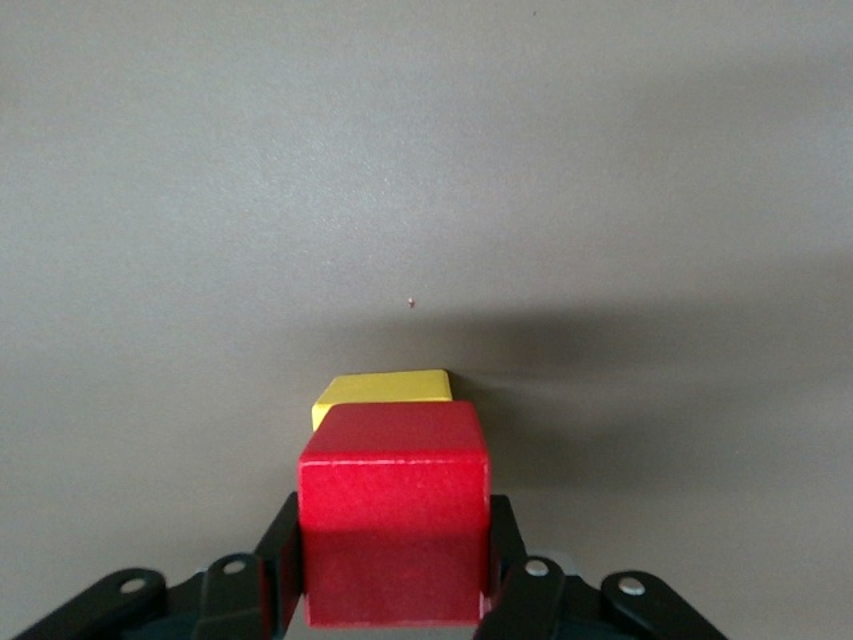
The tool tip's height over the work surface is 0.069m.
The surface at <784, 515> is 0.000m above the work surface.
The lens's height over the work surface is 0.224m.
